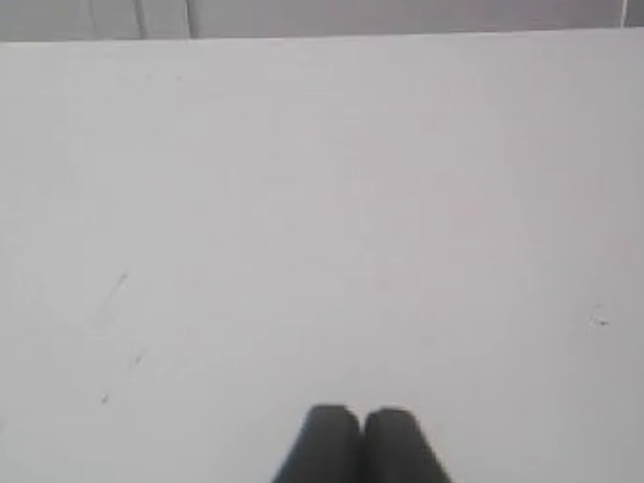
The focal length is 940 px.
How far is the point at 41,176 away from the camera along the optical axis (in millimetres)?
590

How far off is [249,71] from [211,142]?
0.345ft

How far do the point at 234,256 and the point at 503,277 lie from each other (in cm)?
14.4

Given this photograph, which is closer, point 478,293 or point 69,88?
point 478,293

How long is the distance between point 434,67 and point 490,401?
0.34 meters

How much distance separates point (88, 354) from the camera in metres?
0.45

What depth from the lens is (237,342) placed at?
454 mm

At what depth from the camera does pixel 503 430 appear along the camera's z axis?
0.40 m

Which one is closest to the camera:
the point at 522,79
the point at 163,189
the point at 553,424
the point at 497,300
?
the point at 553,424

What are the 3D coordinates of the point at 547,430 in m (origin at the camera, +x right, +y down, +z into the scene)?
(0.095, 0.079, 0.395)

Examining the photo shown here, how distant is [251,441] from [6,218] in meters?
0.23

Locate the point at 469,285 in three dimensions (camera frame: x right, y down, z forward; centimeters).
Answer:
(7.5, 2.2, 47.7)

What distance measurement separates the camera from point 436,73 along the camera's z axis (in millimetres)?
676

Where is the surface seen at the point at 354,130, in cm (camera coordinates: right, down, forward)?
(2.1, -7.3, 61.5)

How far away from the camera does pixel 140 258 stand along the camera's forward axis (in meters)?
0.51

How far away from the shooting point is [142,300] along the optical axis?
484 millimetres

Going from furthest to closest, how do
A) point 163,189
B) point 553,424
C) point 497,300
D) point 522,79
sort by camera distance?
point 522,79, point 163,189, point 497,300, point 553,424

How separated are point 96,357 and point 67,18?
1.747 feet

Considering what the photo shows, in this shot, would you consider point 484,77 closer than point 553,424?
No

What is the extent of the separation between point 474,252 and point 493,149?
0.11 metres

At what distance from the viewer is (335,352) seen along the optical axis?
44.3 centimetres

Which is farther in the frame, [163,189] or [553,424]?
[163,189]

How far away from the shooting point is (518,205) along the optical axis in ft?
1.75
